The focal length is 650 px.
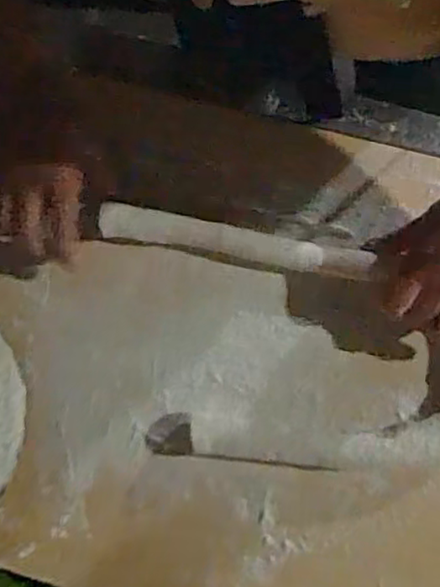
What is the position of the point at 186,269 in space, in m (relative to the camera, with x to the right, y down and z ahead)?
(-0.026, -0.021, 0.539)

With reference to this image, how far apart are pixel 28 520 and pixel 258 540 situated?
0.589ft

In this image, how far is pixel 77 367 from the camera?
0.55 metres

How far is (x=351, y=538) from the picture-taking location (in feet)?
1.74

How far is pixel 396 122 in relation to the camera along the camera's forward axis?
0.55 meters

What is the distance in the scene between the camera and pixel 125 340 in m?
0.55

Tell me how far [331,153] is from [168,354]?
21.4 centimetres

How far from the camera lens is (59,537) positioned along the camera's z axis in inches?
22.07

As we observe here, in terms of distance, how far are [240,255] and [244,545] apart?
217 millimetres

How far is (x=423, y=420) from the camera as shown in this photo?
20.16 inches

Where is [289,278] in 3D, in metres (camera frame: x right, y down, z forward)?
(0.057, -0.013, 0.534)

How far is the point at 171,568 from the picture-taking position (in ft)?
1.79

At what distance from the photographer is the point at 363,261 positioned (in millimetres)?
523

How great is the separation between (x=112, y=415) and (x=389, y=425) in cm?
21.7

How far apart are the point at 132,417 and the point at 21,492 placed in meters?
0.10

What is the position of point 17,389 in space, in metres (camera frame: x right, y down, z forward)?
(-0.155, 0.070, 0.543)

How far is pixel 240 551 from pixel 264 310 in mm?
178

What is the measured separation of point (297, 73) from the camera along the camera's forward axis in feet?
1.84
